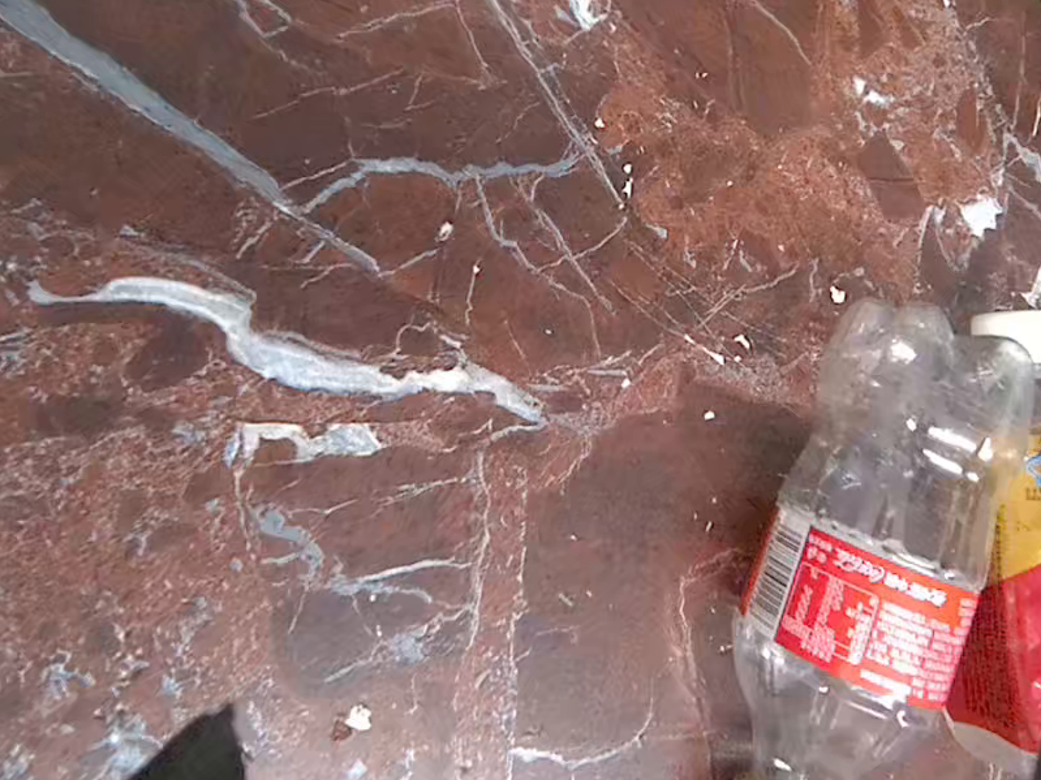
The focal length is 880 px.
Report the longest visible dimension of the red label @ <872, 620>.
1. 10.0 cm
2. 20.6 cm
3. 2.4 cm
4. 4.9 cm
4.
